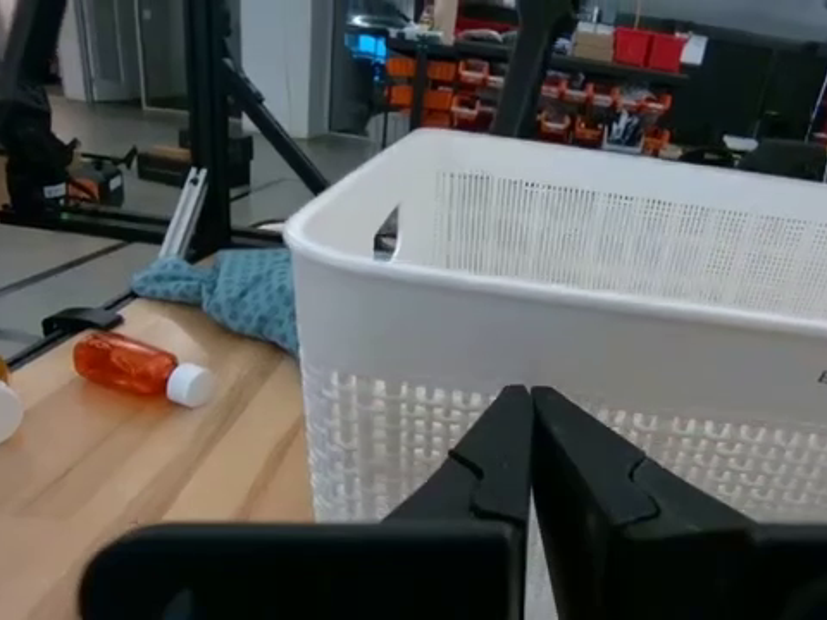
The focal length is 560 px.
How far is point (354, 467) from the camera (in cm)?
11.3
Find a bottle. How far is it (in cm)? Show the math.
Pixel: (118, 360)
Opposite edges: (74, 347), (210, 393)
Size in the image = √((210 - 74)² + (393 - 347)²) = 144 px
Physical size ≈ 11.0 cm
Depth = focal length × physical size / size in the image = 560 × 11.0 / 144 = 42.8 cm
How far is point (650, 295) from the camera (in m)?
0.392
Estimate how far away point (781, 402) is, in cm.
10.4
